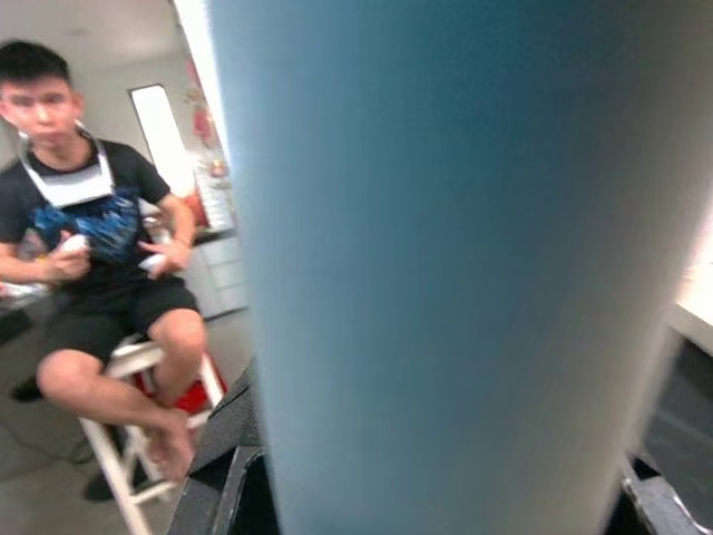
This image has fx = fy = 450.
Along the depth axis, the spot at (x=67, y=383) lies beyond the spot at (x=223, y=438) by 91.2 cm.
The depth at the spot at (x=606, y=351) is 5.1 cm.
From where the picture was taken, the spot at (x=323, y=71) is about 4.5 cm away.
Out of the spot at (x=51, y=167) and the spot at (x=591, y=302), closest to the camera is the spot at (x=591, y=302).
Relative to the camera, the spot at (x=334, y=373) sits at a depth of 5.5 cm.
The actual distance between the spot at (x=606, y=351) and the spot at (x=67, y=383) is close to 117.4 cm.
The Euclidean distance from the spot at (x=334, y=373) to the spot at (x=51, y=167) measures 130.7 cm.
